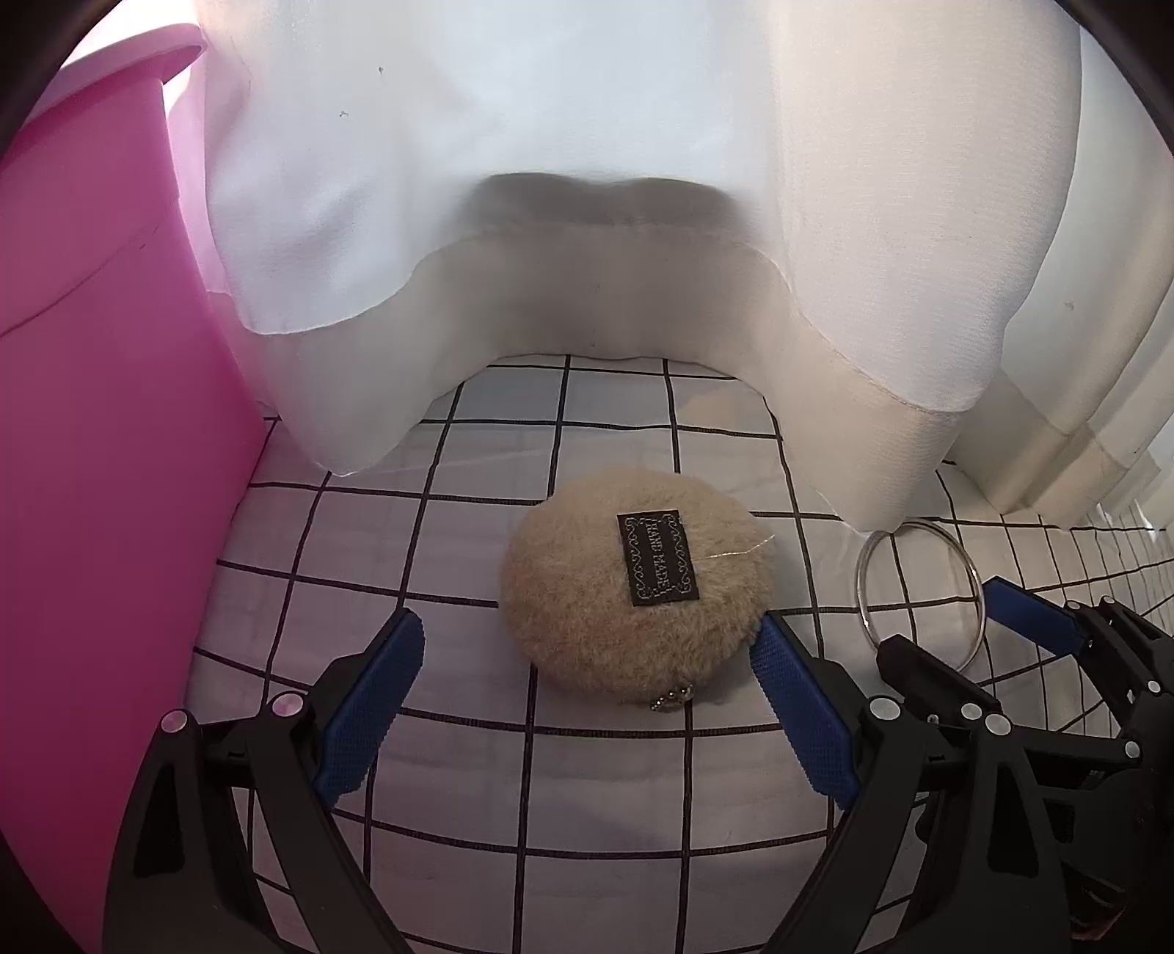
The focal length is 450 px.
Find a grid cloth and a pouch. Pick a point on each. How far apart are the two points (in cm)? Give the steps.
Grid cloth: pixel (602, 793), depth ≈ 10.9 cm
Pouch: pixel (635, 591), depth ≈ 10.1 cm
Gap across the image ≈ 6.5 cm
Depth gap = 10.9 - 10.1 = 0.8 cm
Distance = sqrt(gap across the image^2 + depth gap^2) = sqrt(6.5^2 + 0.8^2) = 6.5 cm
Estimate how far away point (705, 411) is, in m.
0.19
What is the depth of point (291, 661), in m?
0.12
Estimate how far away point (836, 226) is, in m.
0.09
